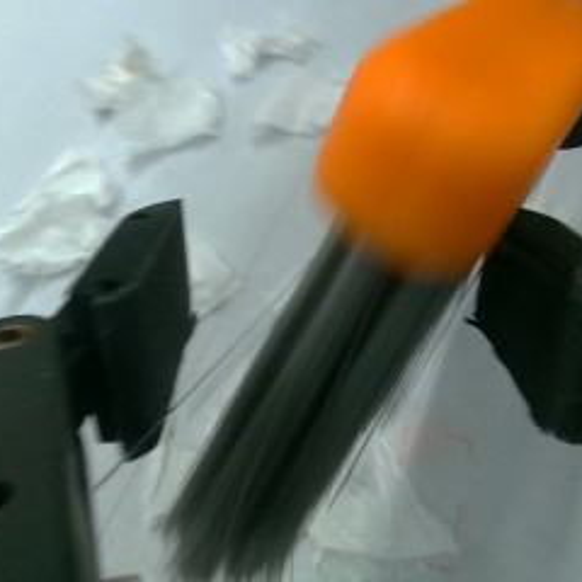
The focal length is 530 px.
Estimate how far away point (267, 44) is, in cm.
28.5
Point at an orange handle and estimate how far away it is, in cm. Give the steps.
Pixel: (469, 90)
Edge pixels: (372, 51), (543, 166)
Size in pixels = √((543 - 372)² + (166 - 51)²) = 206 px
Physical size ≈ 3.0 cm
Distance from the camera = focal length × physical size / size in pixels = 530 × 3.0 / 206 = 7.7 cm
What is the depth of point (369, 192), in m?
0.081
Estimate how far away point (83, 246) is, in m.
0.240
